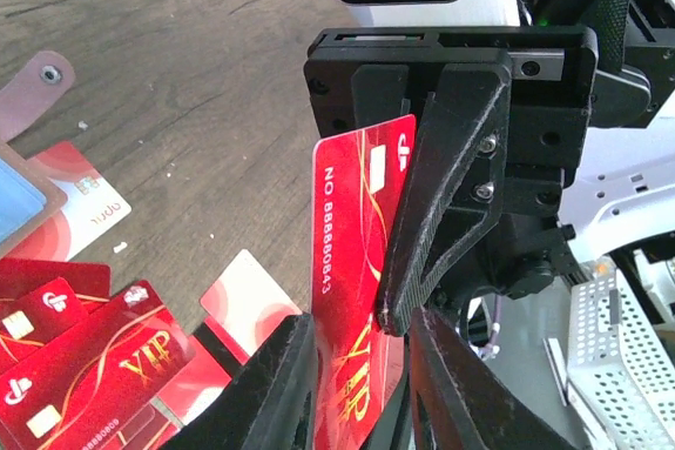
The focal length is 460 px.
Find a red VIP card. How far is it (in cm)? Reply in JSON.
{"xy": [69, 396], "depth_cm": 21.0}
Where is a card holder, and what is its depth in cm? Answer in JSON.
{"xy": [20, 197], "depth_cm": 22.1}
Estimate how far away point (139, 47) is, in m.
0.33
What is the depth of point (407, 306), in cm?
12.2
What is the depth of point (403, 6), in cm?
16.2
